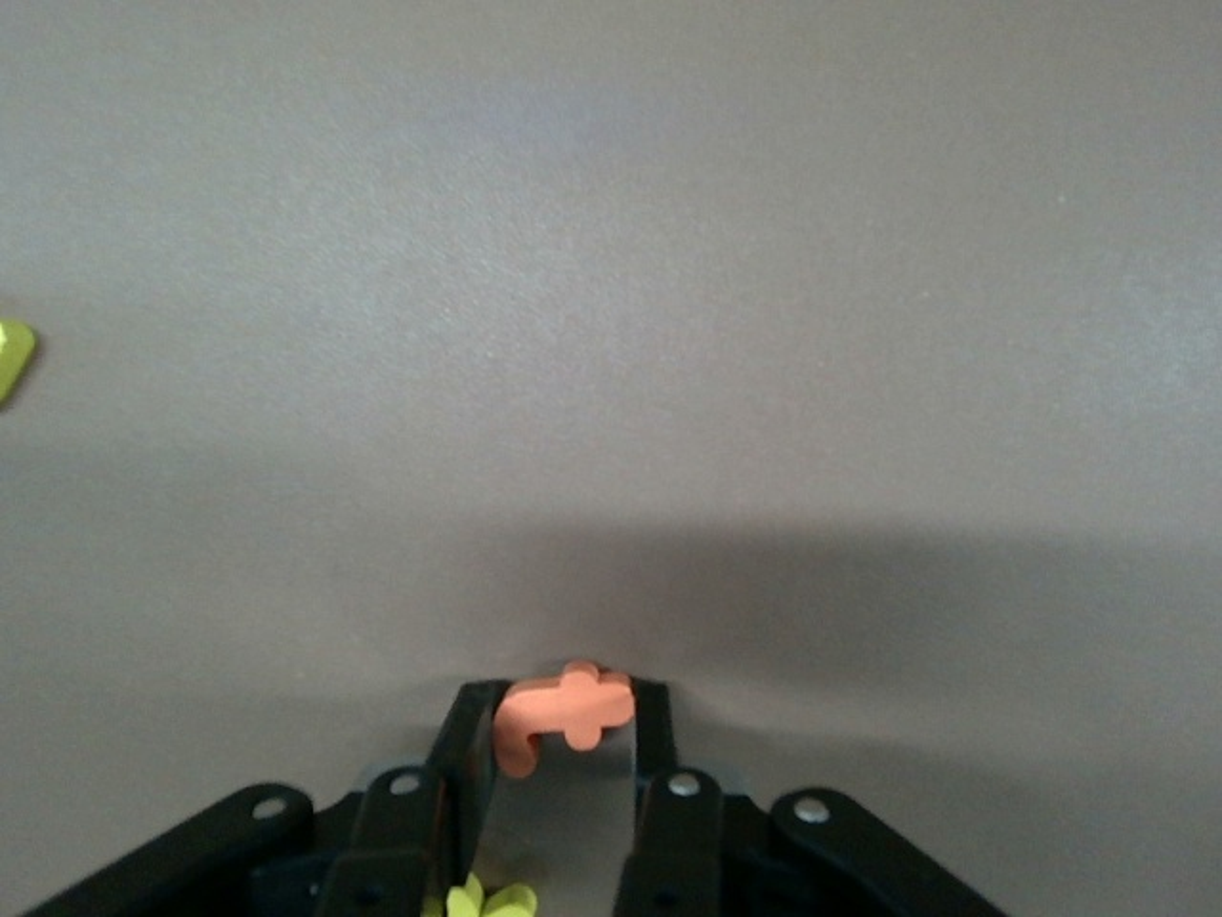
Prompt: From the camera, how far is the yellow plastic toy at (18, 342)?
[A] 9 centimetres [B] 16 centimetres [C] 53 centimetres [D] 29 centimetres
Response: [B] 16 centimetres

